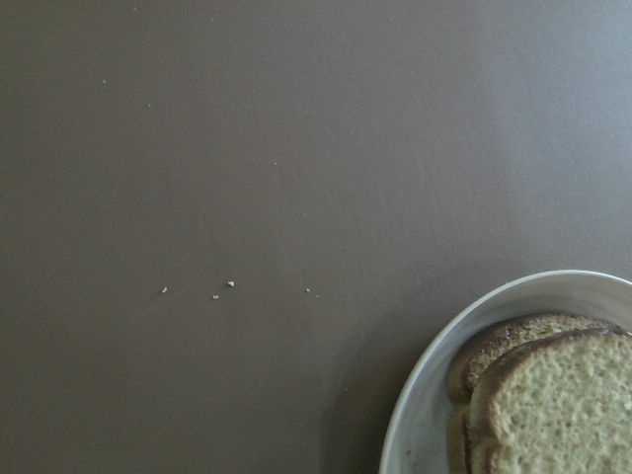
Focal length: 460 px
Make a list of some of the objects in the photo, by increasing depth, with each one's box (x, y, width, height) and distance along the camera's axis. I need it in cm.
bread slice: [469, 329, 163, 145]; 18.4 cm
white bowl: [379, 271, 253, 203]; 20.6 cm
bread slice: [448, 313, 168, 91]; 20.8 cm

